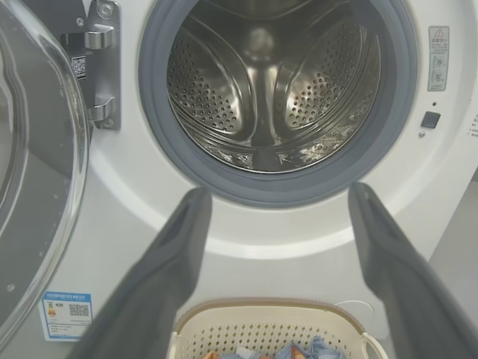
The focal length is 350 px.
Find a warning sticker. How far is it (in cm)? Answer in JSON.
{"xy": [438, 32], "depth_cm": 40.0}
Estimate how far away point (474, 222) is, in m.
1.093
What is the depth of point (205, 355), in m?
0.497
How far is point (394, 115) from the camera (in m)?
0.441
